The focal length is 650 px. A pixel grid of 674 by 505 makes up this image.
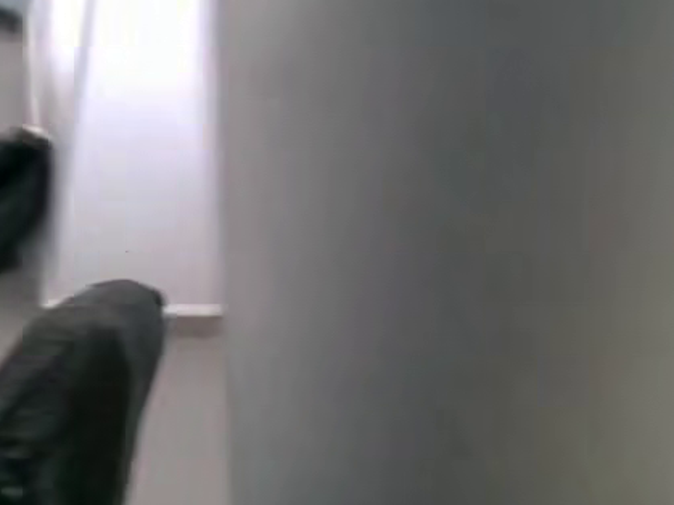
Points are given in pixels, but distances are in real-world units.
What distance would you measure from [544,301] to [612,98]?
0.014 meters

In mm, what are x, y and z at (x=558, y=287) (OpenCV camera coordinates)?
(15, 2, 46)

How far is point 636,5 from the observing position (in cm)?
4.2

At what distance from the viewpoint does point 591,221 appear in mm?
45

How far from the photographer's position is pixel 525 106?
43 millimetres

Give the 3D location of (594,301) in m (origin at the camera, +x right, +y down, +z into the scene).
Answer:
(0.017, 0.003, 0.047)

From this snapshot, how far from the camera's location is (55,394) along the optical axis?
66mm

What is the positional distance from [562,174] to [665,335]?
0.050ft

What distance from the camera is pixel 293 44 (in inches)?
2.16

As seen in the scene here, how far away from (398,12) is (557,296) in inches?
0.88

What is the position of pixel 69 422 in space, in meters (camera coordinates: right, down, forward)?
(-0.027, 0.017, 0.066)

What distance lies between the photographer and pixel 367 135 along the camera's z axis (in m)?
0.049

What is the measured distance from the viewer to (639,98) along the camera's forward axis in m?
0.044

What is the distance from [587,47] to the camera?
0.141ft

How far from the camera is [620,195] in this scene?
1.76 inches

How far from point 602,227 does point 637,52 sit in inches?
0.44
